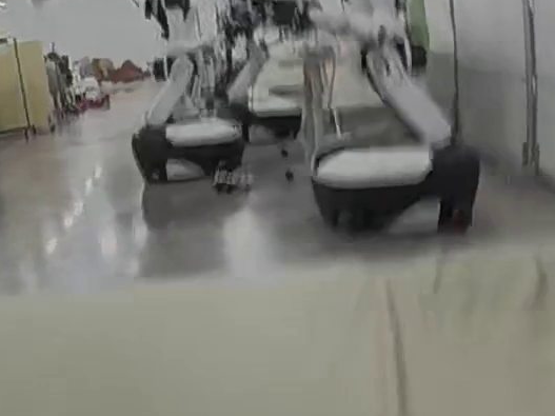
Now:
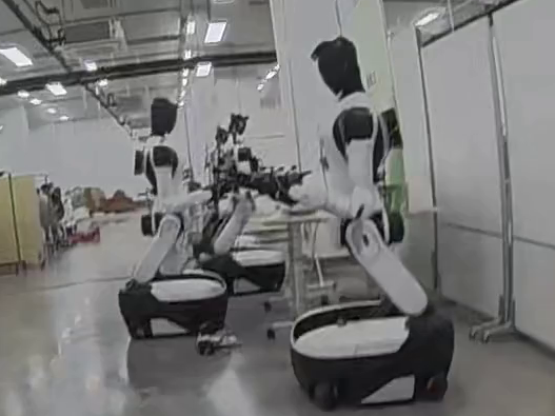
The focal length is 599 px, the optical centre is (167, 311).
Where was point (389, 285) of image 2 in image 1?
[411, 113]
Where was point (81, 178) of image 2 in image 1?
[89, 49]
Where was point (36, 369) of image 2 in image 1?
[49, 228]
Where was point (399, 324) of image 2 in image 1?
[422, 154]
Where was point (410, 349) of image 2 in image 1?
[434, 179]
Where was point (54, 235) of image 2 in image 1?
[63, 101]
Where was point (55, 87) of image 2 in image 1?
out of view
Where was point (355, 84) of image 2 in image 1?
out of view
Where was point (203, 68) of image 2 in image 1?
out of view
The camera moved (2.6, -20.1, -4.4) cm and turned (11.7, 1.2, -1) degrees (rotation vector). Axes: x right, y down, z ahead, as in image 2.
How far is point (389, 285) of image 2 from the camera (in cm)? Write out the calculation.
In image 1: (411, 113)
Lens distortion: too large to triangulate
Depth by eye ≈ 248.5 cm
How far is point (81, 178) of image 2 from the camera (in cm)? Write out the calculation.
In image 1: (89, 49)
Lens distortion: too large to triangulate
Depth by eye ≈ 775.4 cm
